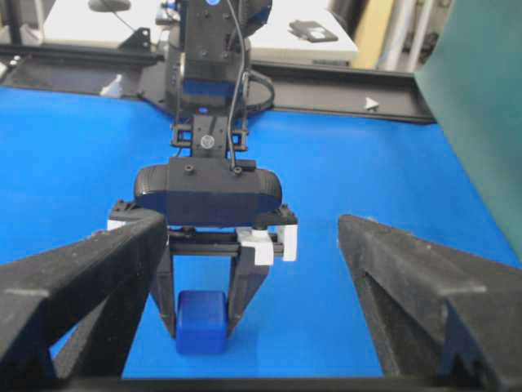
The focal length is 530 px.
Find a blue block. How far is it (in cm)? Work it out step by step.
Pixel: (201, 309)
Edge pixels: (201, 291), (201, 354)
Span in pixels = 354 − 291 = 63 px
Physical span ≈ 5.3 cm
Depth = focal length × physical span / span in pixels = 530 × 5.3 / 63 = 44.6 cm
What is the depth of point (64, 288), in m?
0.092
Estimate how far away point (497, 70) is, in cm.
70.1
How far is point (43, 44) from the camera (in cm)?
87.1
